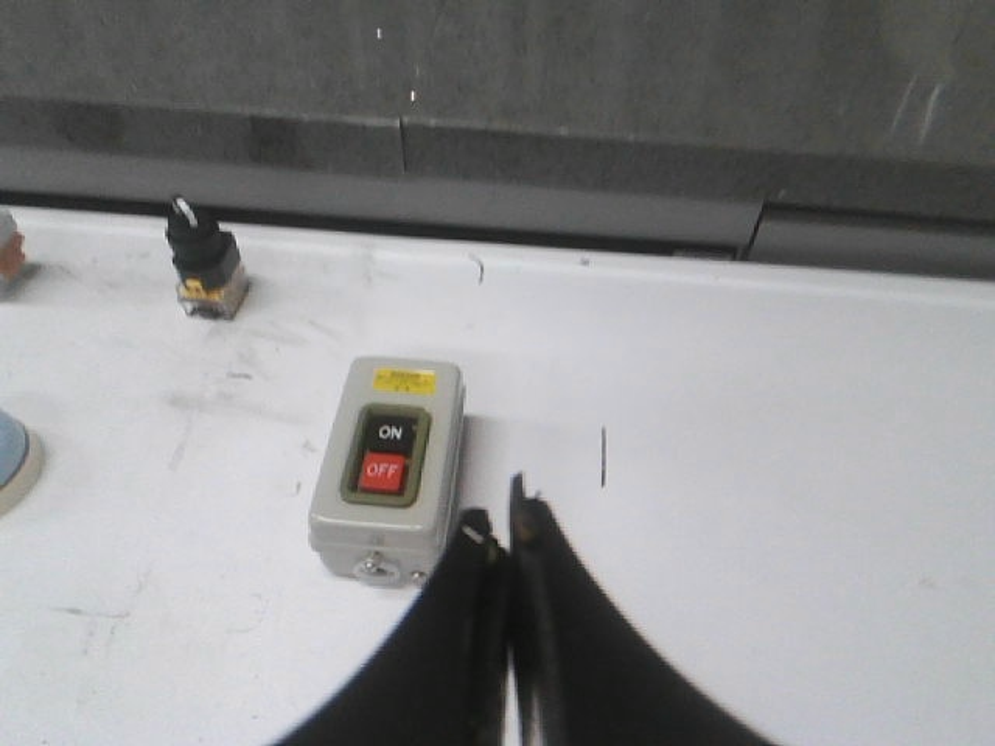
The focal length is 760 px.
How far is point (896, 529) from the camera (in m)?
0.377
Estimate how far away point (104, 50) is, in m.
0.489
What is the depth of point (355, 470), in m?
0.332
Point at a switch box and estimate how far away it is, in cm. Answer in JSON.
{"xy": [386, 468], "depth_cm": 33.2}
